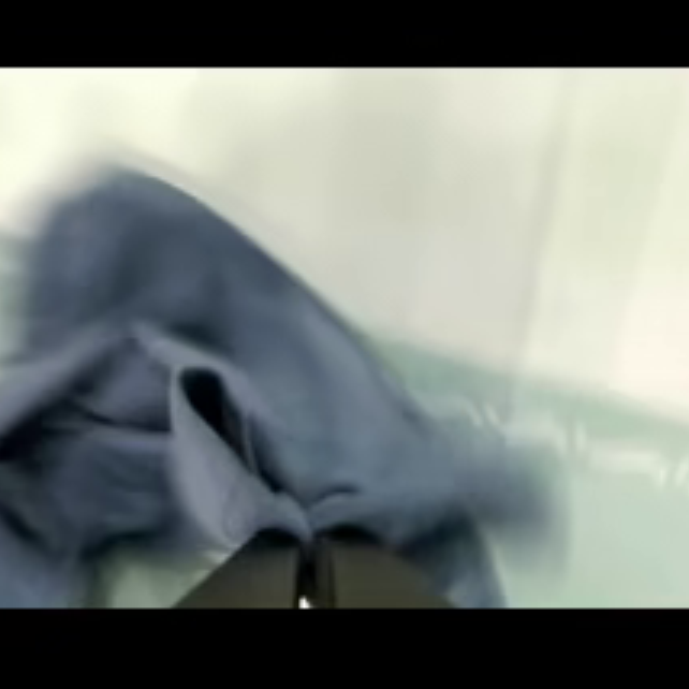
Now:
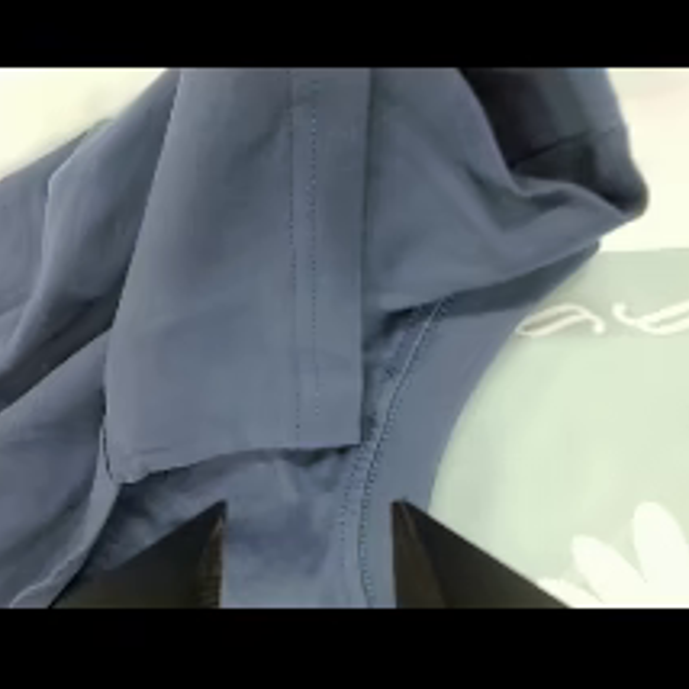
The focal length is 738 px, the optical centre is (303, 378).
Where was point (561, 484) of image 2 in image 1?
out of view
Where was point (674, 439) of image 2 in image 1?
out of view
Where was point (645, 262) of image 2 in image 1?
out of view
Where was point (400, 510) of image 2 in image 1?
on the gripper
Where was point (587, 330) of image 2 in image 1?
out of view
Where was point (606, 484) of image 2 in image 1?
out of view
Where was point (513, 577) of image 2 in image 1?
on the gripper
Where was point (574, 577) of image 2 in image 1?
out of view
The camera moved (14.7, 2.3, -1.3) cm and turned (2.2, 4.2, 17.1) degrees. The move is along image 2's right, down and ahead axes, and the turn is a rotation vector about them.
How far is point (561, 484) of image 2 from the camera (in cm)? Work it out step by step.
Match in image 1: out of view, so can't triangulate
Depth ≈ 24.3 cm
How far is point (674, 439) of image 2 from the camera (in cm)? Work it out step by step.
Match in image 1: out of view, so can't triangulate
Depth ≈ 22.4 cm
